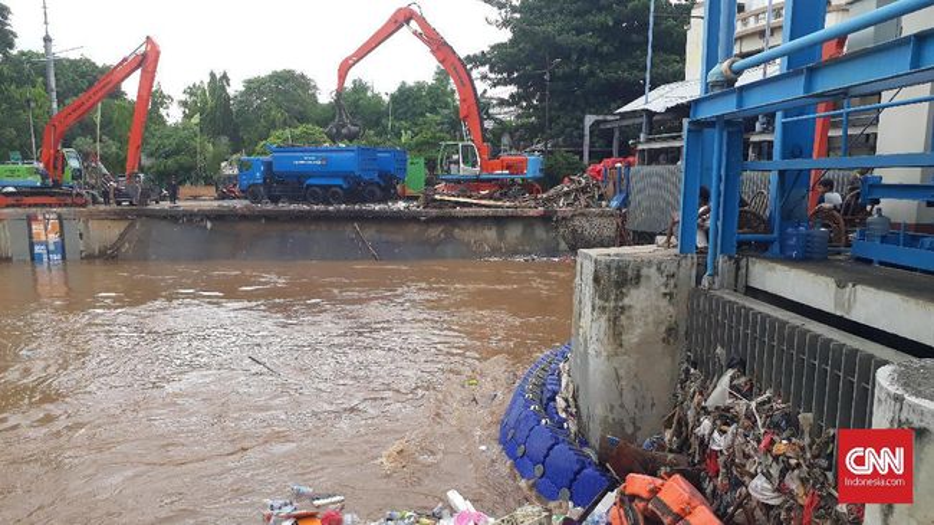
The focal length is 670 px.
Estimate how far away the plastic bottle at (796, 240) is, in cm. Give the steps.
Endpoints: (796, 225), (796, 260)
True span ~ 28.9 cm
Span in pixels = 260 - 225 = 35 px
Distance from the camera = focal length * true span / span in pixels = 670 * 28.9 / 35 = 553.2 cm
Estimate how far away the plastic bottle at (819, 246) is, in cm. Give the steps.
Endpoints: (817, 228), (817, 260)
True span ~ 26.4 cm
Span in pixels = 260 - 228 = 32 px
Distance from the camera = focal length * true span / span in pixels = 670 * 26.4 / 32 = 552.8 cm
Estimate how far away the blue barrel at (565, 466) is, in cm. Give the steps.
Endpoints: (574, 449), (552, 483)
True span ~ 31.5 cm
Span in pixels = sqrt((574 - 552)**2 + (483 - 449)**2) = 40 px
Distance from the camera = focal length * true span / span in pixels = 670 * 31.5 / 40 = 527.6 cm
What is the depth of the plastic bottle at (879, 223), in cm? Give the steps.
Endpoints: (877, 205), (877, 241)
True span ~ 31.1 cm
Span in pixels = 241 - 205 = 36 px
Distance from the camera = focal length * true span / span in pixels = 670 * 31.1 / 36 = 578.8 cm
